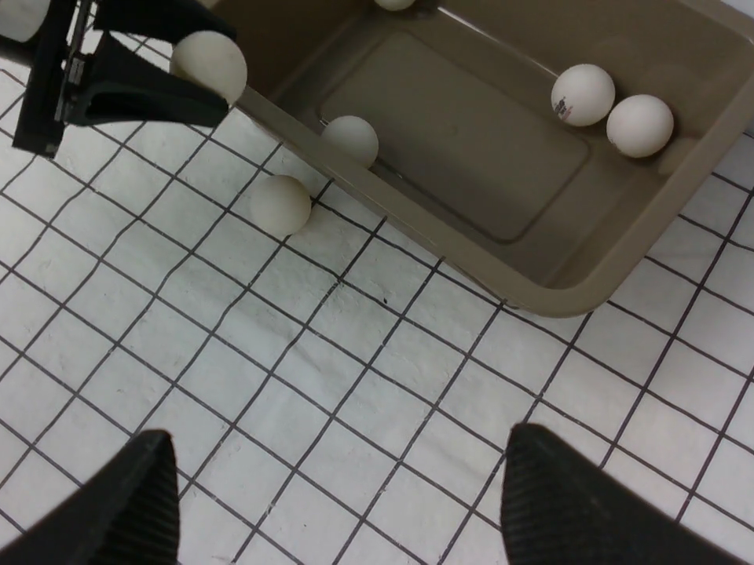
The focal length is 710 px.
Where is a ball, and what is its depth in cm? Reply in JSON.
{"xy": [583, 92], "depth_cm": 46.3}
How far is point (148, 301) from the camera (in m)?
0.468
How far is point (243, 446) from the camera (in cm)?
42.9
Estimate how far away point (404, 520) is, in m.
0.406
